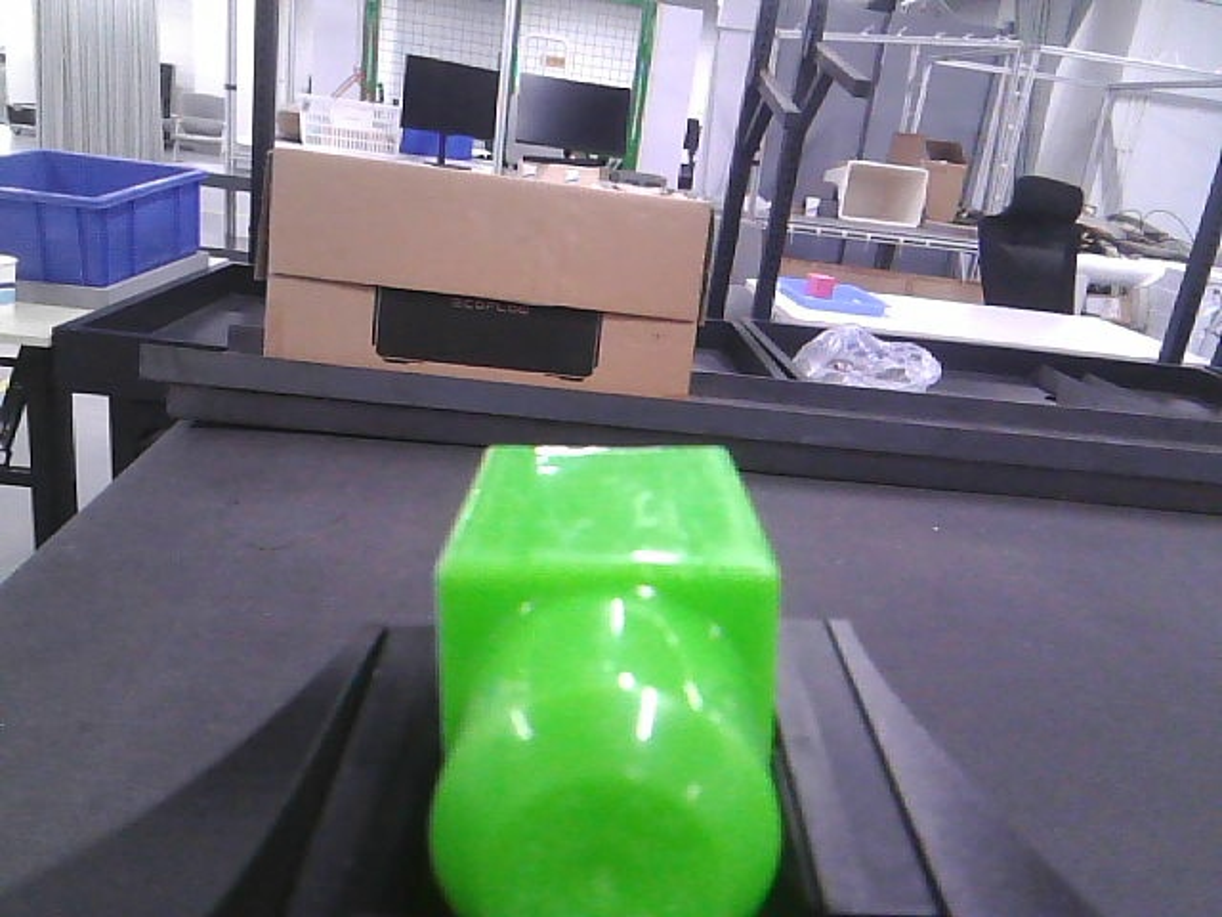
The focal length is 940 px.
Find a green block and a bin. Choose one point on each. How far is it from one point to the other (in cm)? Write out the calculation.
Green block: pixel (608, 554), depth ≈ 9.0 cm
Bin: pixel (94, 214), depth ≈ 140.9 cm
Gap across the image ≈ 79.4 cm
Depth gap = 140.9 − 9.0 = 131.9 cm
Total distance = √(gap across the image² + depth gap²) = √(79.4² + 131.9²) = 154.0 cm
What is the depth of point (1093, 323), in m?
2.559
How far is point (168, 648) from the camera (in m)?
0.610
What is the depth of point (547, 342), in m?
0.995
